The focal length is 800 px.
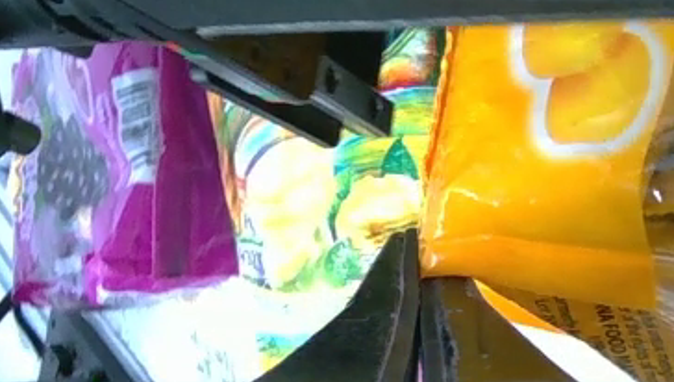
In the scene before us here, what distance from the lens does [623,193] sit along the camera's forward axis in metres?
0.127

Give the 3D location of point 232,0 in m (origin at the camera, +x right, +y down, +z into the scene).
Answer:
(-0.013, -0.025, 0.106)

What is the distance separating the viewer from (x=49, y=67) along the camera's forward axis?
0.392 meters

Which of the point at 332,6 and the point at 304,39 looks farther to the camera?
the point at 304,39

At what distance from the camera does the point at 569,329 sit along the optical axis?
0.131 m

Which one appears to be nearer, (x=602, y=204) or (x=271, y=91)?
(x=602, y=204)

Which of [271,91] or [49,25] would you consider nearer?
[271,91]

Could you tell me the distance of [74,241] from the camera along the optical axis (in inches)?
14.55

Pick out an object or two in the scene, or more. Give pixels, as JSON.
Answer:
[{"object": "orange film", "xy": [560, 164]}]

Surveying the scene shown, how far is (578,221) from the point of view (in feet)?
0.422

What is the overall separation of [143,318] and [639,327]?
1.181 ft

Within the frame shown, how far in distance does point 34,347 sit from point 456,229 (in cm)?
51.2

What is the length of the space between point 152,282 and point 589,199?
0.237 m

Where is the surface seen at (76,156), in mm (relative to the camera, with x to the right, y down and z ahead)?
(-116, -16, 375)

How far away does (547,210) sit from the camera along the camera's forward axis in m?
0.129

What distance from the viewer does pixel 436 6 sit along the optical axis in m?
0.096

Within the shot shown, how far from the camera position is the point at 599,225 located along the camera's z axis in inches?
5.05
